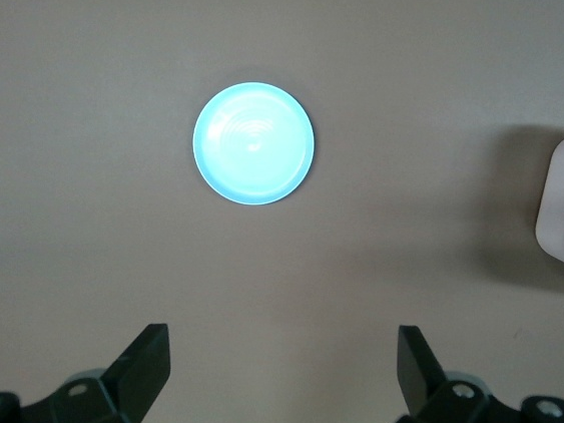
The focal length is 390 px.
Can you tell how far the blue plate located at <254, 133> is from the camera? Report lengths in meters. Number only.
0.602
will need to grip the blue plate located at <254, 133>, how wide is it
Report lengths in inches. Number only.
7.3
